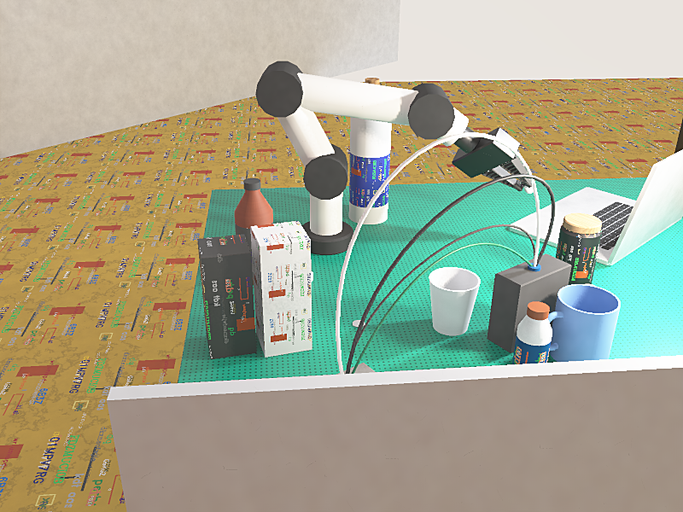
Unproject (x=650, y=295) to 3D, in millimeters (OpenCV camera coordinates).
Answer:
(563, 72, 1239)

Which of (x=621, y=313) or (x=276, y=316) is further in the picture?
(x=621, y=313)

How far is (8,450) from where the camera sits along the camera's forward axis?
67.79 inches

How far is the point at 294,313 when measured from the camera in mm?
1035

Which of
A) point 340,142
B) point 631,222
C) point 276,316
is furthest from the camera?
point 340,142

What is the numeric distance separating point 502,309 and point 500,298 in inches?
0.71

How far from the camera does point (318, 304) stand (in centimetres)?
120.1

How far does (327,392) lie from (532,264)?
0.53 m

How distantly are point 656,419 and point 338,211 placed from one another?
779mm

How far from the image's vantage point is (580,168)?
145.40 inches

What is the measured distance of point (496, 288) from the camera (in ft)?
3.46

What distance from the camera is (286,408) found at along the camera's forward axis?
654 mm

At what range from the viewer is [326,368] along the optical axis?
3.384ft

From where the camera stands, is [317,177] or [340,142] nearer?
[317,177]

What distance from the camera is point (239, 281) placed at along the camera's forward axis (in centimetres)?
100.1

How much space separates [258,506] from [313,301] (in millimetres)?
534

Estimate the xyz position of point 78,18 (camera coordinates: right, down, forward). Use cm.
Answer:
(-149.0, -134.9, 385.8)
